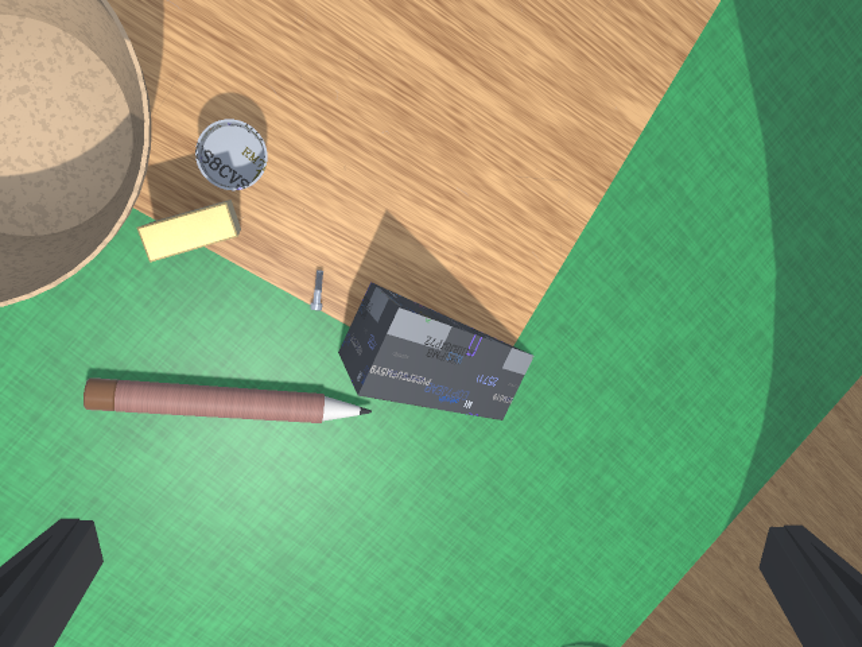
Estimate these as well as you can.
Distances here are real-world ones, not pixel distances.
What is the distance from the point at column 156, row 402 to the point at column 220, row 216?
10.8 centimetres
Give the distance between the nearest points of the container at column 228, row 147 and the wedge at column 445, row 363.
7.8 centimetres
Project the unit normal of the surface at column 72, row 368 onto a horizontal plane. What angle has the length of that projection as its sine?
0°
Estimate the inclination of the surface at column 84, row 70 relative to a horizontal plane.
0°
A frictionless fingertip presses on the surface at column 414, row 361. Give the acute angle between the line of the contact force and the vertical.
38°
